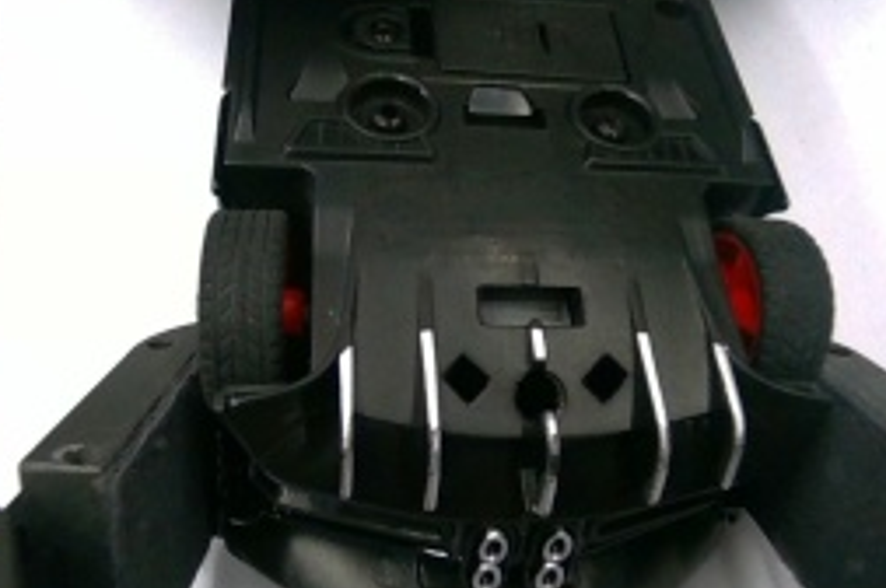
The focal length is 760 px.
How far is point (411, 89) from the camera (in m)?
0.09
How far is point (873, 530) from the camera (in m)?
0.07
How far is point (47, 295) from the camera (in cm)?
12.6
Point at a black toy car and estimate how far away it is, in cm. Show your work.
Pixel: (499, 285)
Edge pixels: (201, 318), (823, 269)
Span in the image = sqrt((823 - 201)^2 + (318 - 269)^2) = 624 px
Actual span ≈ 6.8 cm
Depth = focal length * actual span / span in the image = 760 * 6.8 / 624 = 8.3 cm
